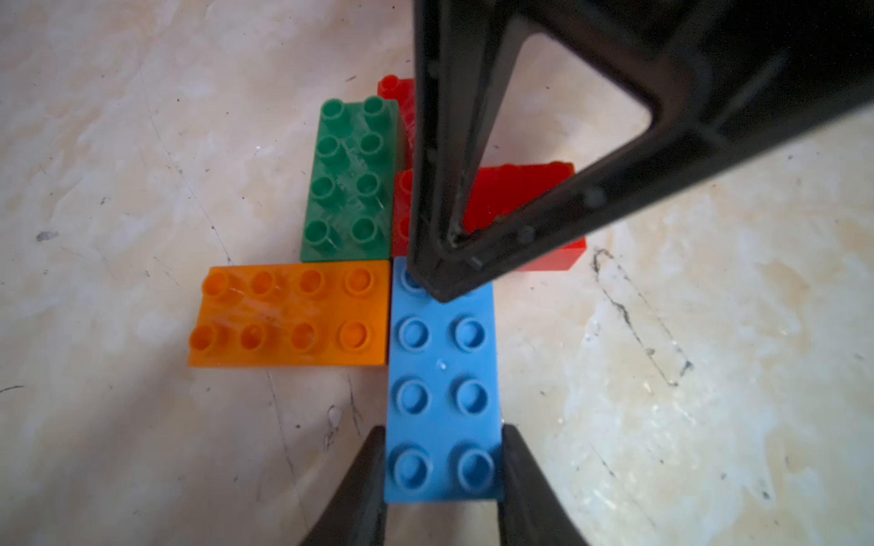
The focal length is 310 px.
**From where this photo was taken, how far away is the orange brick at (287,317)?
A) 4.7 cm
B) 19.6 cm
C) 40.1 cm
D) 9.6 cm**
D)

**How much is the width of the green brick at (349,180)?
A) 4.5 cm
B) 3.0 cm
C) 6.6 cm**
B)

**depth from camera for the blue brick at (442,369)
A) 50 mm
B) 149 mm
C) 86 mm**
C)

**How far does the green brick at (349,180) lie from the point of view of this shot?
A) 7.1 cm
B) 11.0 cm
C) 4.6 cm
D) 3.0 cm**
B)

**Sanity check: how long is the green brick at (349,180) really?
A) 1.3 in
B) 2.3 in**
B)

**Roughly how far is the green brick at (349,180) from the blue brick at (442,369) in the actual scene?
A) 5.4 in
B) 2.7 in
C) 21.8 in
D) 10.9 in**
B)

